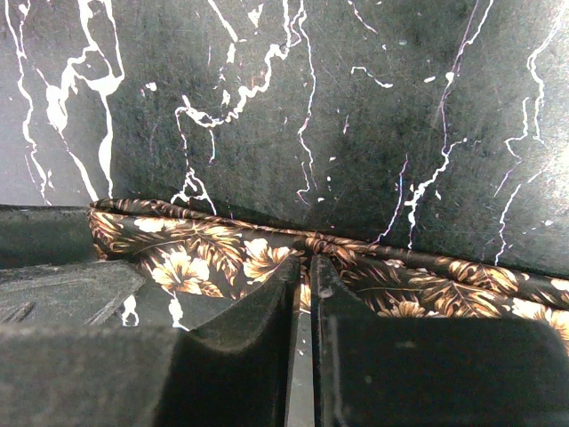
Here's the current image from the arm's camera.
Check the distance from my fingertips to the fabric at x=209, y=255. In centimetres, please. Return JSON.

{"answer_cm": 4}

